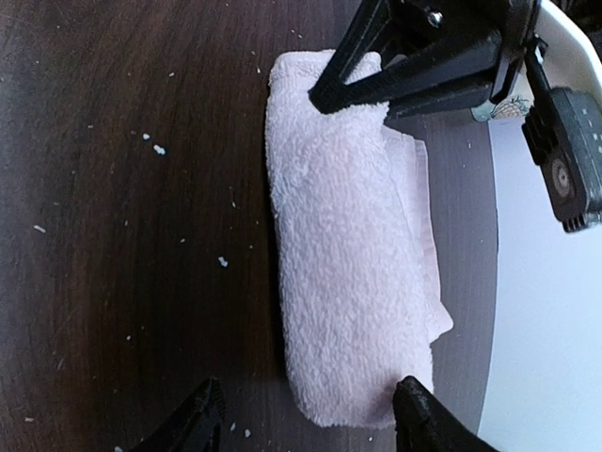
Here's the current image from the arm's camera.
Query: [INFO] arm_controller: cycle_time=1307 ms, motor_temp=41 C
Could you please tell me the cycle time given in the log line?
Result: The cycle time is 1307 ms.
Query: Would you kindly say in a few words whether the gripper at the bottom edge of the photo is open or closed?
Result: It is open.
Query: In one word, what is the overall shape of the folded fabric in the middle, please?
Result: Rectangular
Query: Range to the spot at <30, 157>? I need it in centimetres. Roughly is fine.
Result: 7
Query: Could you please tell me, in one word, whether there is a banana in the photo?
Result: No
